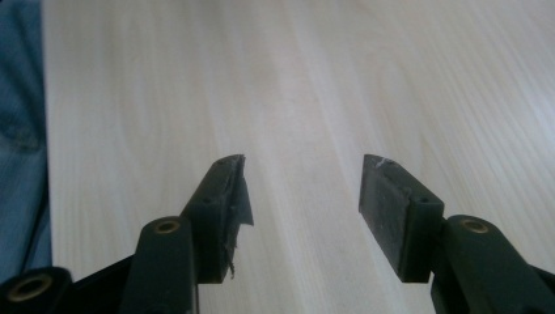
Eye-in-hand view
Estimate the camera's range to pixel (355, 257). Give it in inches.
Roughly 7.4 in from the viewpoint.

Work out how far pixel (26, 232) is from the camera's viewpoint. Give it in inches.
7.3 in or so.

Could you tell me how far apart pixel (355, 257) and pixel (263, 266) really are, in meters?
I'd say 0.061 m.

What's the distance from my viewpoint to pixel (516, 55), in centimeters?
25.0 cm, roughly.

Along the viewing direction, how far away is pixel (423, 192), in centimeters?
7.0 cm, roughly.

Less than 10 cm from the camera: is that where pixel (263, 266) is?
No.

